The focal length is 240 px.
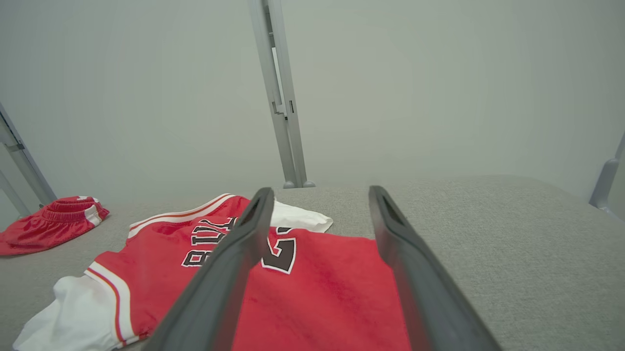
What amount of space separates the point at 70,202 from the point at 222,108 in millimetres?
426

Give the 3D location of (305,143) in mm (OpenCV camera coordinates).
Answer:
(-19, -98, 744)

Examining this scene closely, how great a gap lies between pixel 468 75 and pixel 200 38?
724 millimetres

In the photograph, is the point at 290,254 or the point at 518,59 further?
the point at 518,59

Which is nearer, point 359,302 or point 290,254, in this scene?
point 359,302

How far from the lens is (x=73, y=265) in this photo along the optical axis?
0.34 metres

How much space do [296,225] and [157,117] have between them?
0.68 meters

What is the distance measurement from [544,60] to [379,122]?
17.39 inches

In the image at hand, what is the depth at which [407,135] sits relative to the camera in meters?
0.70

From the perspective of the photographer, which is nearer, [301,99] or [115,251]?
[115,251]

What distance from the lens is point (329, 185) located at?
80.1 cm

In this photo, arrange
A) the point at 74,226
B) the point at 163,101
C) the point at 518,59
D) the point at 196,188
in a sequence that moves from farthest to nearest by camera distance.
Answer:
the point at 196,188 → the point at 163,101 → the point at 518,59 → the point at 74,226

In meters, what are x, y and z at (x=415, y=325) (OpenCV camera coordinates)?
(0.027, 0.039, 0.062)

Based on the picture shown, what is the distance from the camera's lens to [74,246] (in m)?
0.39

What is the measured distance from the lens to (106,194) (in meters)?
0.91

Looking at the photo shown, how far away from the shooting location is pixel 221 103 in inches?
28.39

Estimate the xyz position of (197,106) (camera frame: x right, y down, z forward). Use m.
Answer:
(-0.347, -0.209, 0.730)

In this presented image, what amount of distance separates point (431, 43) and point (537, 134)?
0.41 metres

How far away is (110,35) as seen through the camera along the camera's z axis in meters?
0.66

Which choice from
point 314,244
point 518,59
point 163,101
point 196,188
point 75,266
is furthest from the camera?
point 196,188

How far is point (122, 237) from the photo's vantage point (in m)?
0.39

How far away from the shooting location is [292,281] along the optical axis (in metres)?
0.24

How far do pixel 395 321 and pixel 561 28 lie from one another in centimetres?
81.7
